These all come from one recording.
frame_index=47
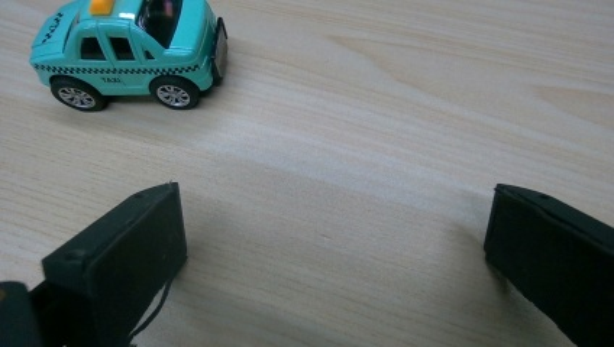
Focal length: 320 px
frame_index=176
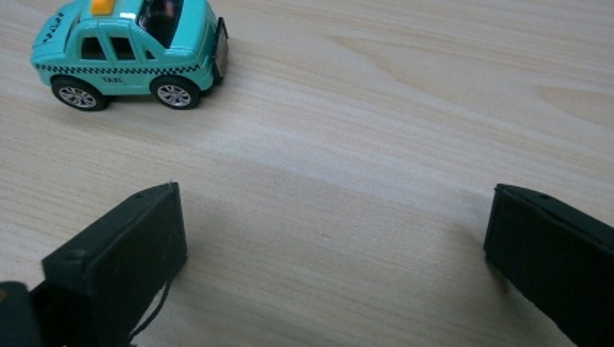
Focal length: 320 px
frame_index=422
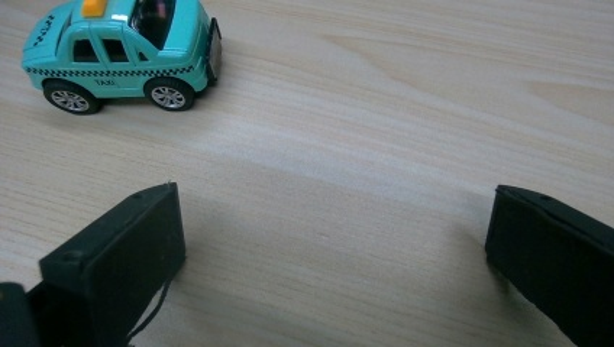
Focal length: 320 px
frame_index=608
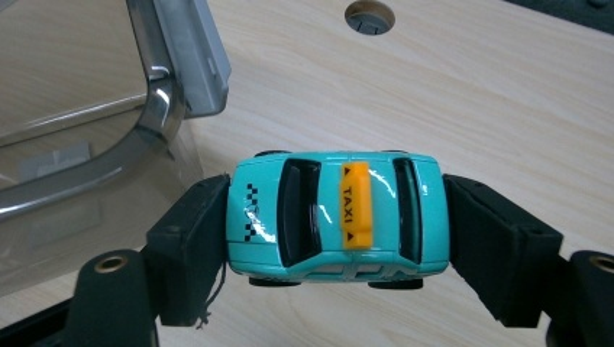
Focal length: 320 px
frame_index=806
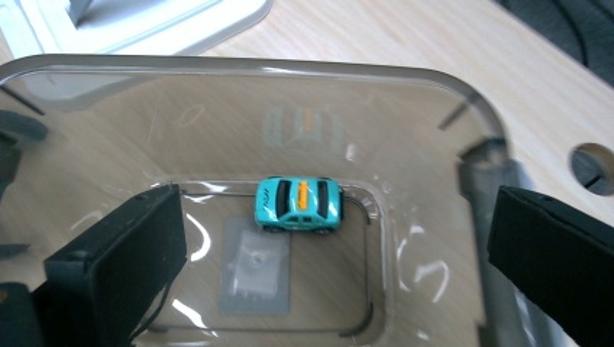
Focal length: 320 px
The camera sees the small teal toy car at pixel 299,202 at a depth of 217 millimeters.
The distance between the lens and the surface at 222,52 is 298 millimeters.
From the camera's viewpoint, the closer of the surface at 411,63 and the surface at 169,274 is the surface at 169,274.
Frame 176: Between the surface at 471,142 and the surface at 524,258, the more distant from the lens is the surface at 471,142.
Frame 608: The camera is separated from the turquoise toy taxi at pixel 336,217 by 73 millimeters.
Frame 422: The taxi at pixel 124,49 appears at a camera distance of 104 millimeters.
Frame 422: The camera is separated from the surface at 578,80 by 131 millimeters.
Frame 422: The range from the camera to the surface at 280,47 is 140 millimeters.
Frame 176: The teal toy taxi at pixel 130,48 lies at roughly 105 millimeters from the camera.
